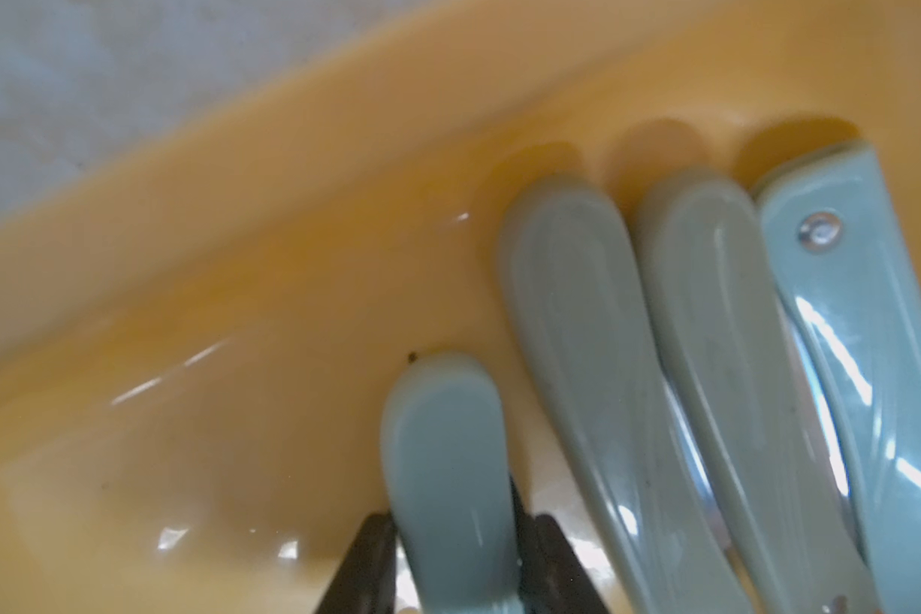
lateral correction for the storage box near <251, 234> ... Left.
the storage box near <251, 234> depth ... 8.4 centimetres.
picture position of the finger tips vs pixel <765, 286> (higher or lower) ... Lower.
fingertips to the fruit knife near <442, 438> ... 0.1 centimetres right / 2.4 centimetres up / 0.3 centimetres back.
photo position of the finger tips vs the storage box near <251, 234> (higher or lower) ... Lower.
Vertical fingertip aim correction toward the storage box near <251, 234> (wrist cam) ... Up.
